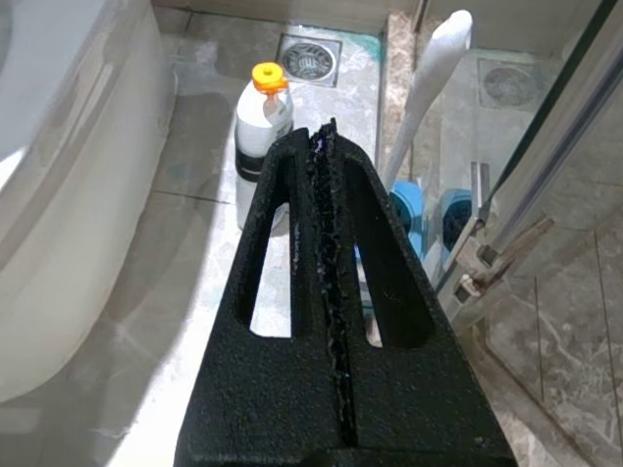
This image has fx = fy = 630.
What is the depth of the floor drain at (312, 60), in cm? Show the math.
True span ≈ 9.1 cm
Edge pixels: (279, 55), (336, 64)
Apparent span = √((336 − 279)² + (64 − 55)²) = 58 px
Distance = focal length × true span ÷ apparent span = 630 × 9.1 ÷ 58 = 98.8 cm
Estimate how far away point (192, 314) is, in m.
0.768
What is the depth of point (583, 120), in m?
0.321
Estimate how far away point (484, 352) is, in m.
0.725
